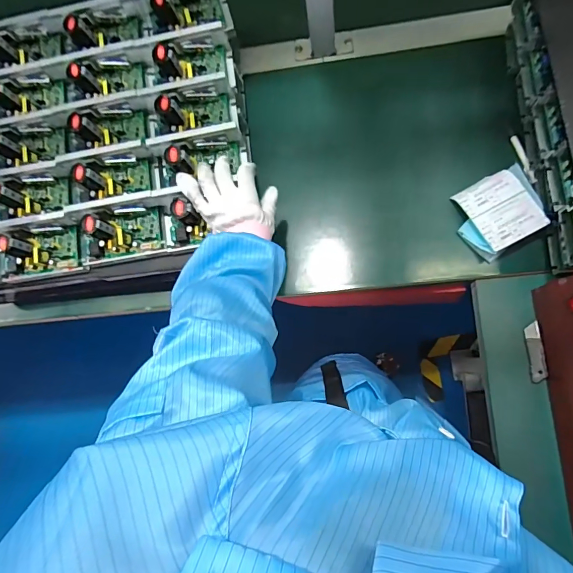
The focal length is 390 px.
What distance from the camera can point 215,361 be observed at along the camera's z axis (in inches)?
11.82

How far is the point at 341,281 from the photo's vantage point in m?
0.65

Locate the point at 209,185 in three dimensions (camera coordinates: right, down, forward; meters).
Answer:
(-0.099, -0.129, 0.531)

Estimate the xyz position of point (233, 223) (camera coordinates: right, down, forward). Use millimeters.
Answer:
(-66, -78, 509)

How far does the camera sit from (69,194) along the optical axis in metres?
0.63

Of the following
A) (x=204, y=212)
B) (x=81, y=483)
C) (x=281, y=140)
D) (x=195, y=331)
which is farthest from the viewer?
(x=281, y=140)

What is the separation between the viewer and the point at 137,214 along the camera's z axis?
0.59 metres

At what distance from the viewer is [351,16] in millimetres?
728

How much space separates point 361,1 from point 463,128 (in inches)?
11.80

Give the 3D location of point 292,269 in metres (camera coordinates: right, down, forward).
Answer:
(0.012, -0.025, 0.657)

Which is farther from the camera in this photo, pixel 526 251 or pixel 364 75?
pixel 364 75

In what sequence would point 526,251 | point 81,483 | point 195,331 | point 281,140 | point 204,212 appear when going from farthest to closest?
point 281,140
point 526,251
point 204,212
point 195,331
point 81,483

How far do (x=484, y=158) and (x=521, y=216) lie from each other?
11.1 cm

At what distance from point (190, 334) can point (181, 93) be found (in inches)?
16.32

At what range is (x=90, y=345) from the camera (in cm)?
163.9

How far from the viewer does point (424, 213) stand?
61.9 centimetres

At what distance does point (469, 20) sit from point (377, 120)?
24.0 centimetres

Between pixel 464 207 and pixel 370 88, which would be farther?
pixel 370 88

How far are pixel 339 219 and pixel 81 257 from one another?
404mm

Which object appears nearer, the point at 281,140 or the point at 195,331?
the point at 195,331

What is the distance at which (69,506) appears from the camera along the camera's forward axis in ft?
0.58

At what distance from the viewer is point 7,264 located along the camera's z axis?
0.60 meters

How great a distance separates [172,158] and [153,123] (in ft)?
0.37
